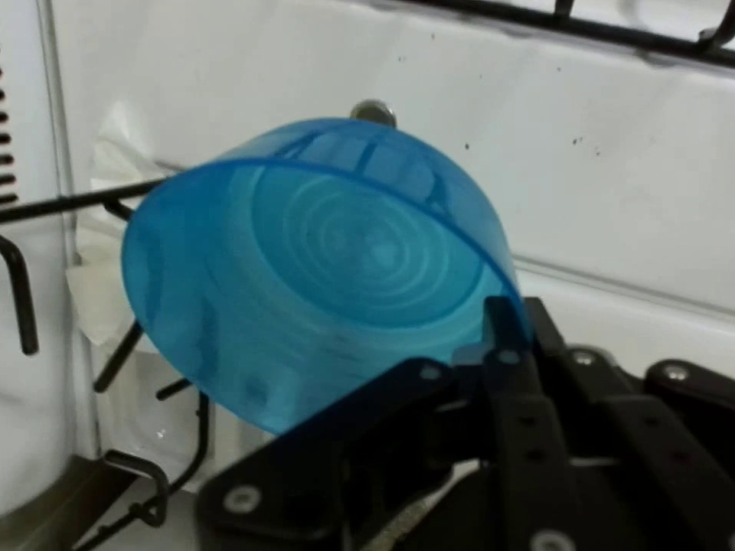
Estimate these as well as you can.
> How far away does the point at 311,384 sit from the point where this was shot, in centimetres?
21.0 cm
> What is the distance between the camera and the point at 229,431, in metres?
0.386 m
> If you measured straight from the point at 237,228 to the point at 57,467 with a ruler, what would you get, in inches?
13.2 in
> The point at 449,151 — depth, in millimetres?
263 mm
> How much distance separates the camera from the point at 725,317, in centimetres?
25.4 cm
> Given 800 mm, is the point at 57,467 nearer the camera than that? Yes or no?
yes
